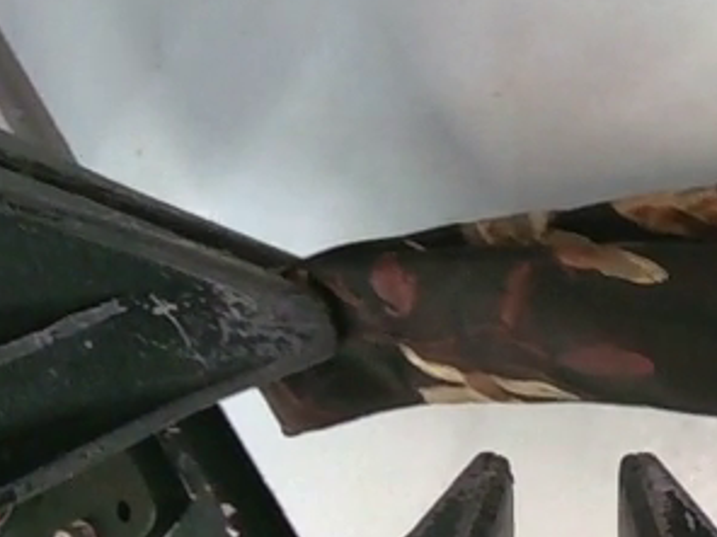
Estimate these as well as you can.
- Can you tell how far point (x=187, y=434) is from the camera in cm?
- Depth: 29.4 centimetres.
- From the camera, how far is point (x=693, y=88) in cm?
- Close to 18.8 centimetres.
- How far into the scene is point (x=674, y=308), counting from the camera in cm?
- That's 16.6 centimetres.
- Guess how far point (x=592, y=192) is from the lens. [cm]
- Roughly 20.5 centimetres.
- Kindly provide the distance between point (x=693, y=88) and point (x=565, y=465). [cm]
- I'd say 8.0 centimetres.
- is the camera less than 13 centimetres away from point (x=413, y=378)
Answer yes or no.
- no
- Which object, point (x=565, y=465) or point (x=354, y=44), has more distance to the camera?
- Point (x=354, y=44) is deeper.
